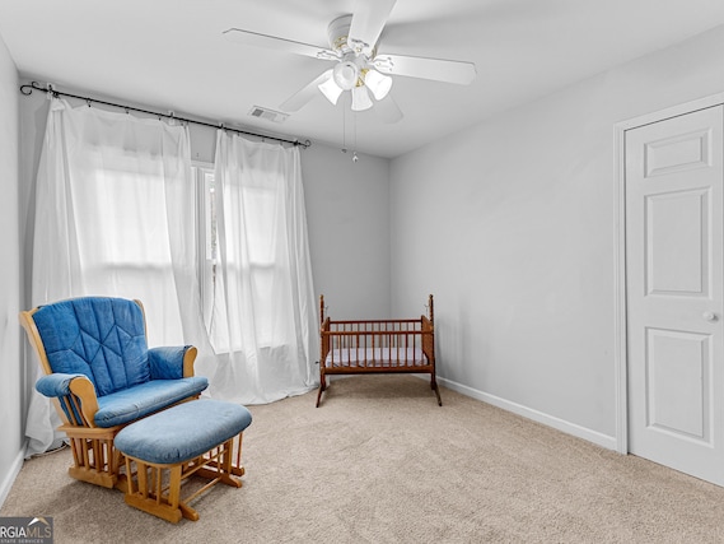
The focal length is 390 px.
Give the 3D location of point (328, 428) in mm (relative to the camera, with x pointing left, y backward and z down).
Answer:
(237, -2877, 1151)

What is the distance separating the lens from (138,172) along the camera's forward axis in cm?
303

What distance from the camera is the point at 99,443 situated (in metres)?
2.13

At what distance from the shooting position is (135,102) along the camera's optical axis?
307cm

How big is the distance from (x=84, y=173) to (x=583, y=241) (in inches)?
138

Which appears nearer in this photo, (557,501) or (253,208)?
(557,501)

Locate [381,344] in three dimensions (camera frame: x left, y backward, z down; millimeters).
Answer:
(-184, -3606, 673)

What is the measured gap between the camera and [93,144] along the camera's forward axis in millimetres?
2879

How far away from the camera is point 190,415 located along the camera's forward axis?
200cm

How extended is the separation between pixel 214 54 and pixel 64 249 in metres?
1.62

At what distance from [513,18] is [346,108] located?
148 cm

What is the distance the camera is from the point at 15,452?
2342 millimetres

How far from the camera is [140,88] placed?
2.82 meters

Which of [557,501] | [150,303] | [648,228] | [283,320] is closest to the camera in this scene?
[557,501]

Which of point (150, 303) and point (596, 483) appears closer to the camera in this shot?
point (596, 483)

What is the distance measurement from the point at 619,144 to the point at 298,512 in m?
2.79

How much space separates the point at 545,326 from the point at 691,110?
1.58 m

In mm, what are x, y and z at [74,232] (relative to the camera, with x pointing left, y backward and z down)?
(1950, -2745, -268)

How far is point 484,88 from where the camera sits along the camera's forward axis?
2.74 m

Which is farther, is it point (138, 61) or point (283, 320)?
point (283, 320)

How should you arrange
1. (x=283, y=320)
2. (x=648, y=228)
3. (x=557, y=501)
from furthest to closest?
(x=283, y=320)
(x=648, y=228)
(x=557, y=501)

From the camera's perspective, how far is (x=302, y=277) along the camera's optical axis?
382 centimetres

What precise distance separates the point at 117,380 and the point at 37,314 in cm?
55
